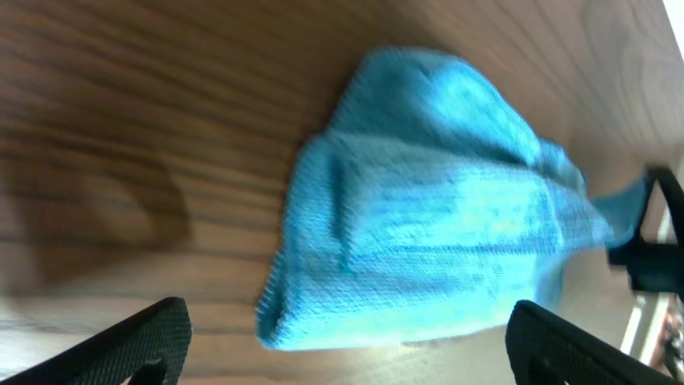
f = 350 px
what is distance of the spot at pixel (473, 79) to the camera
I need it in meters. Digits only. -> 0.171
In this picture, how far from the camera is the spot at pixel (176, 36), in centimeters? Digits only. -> 10.1
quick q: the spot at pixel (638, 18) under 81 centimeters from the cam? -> Yes
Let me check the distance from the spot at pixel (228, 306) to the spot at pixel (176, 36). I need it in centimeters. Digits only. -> 9.3
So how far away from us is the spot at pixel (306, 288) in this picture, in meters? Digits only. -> 0.128
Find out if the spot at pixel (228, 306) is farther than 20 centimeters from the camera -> No
